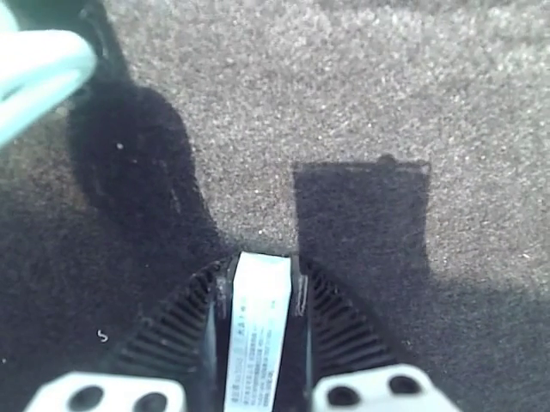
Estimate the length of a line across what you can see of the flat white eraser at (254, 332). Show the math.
Real span ≈ 1.6 cm
Edges: (230, 331), (284, 335)
Apparent span = √((284 − 230)² + (335 − 331)²) = 54 px
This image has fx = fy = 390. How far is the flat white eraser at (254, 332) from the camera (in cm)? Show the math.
Depth = focal length × real span ÷ apparent span = 390 × 1.6 ÷ 54 = 11.6 cm
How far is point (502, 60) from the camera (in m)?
0.09
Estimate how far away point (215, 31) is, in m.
0.09
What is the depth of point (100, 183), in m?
0.11
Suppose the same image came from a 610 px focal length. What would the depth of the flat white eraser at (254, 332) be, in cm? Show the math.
Depth = focal length × real span ÷ apparent span = 610 × 1.6 ÷ 54 = 18.1 cm
